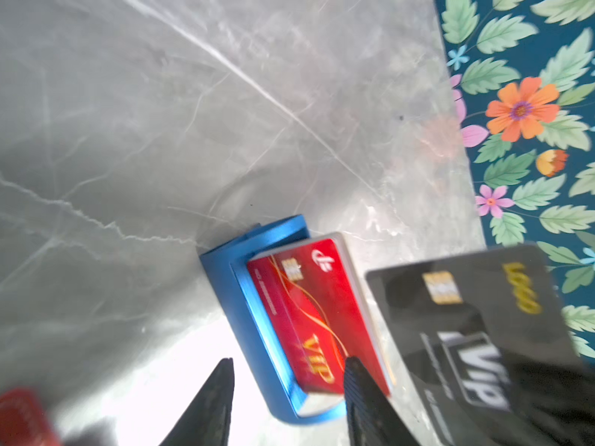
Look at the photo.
1. which way should the gripper go, right or left, to line up with the small blue tray at [224, 260]? Return JSON.
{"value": "left"}
2. On the image's horizontal axis, does the dark credit card at [472, 310] fall left or right of the small blue tray at [224, 260]? Return JSON.
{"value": "right"}
3. quick one: does the dark credit card at [472, 310] move right or left to get to the red credit card at [302, 274]? Return JSON.
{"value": "left"}
4. Measured from the camera, is the small blue tray at [224, 260] farther or closer than the dark credit card at [472, 310]? Return JSON.
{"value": "farther"}
5. Along the gripper's pointing axis, does a displacement of 2 centimetres leave the fingertips short of the plane level with the red credit card at [302, 274]? Return JSON.
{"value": true}
